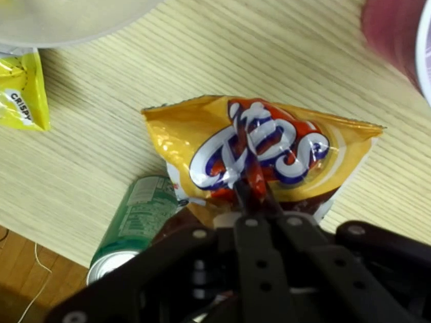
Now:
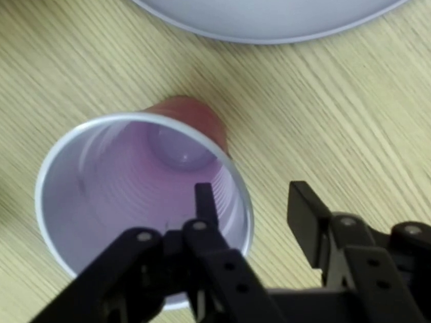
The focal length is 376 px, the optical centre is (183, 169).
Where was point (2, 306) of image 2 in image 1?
hidden
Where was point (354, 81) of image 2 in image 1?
out of view
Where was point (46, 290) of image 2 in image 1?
hidden
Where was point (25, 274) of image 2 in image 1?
hidden
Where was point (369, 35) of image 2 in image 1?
out of view
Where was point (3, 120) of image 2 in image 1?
[197, 69]
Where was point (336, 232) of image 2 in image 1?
on the gripper
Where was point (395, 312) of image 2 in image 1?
on the gripper
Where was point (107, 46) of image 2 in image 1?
out of view
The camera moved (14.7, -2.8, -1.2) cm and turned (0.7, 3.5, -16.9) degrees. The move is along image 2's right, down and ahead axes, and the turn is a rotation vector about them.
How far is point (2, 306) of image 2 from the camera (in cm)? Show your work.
Same point in image 1: hidden, so can't triangulate
Depth by eye ≈ 35.1 cm
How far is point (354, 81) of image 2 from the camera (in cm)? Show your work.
Same point in image 1: out of view, so can't triangulate
Depth by eye ≈ 22.9 cm
